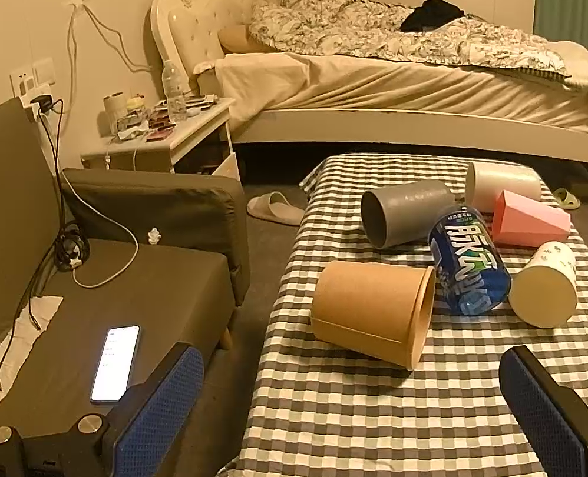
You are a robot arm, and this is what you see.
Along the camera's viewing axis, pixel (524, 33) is 139.6 centimetres out.
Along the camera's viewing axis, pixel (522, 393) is 8.2 centimetres out.
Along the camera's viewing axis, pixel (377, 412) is 26.1 centimetres out.
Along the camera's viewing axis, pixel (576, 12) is 177.5 centimetres out.
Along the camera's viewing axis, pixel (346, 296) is 28.0 centimetres out.
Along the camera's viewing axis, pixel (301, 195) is 155.3 centimetres out.
